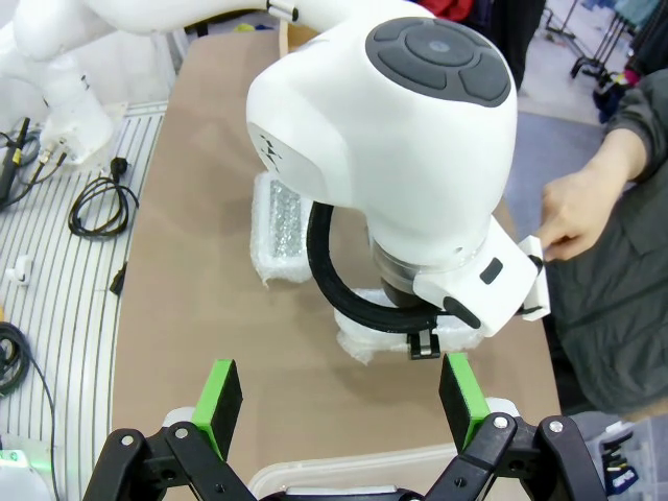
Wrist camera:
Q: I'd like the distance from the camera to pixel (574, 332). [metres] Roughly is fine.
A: 0.55 metres.
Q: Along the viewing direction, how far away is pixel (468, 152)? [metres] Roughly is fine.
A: Roughly 0.16 metres.
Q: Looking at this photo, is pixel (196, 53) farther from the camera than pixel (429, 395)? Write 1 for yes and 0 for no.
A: 1
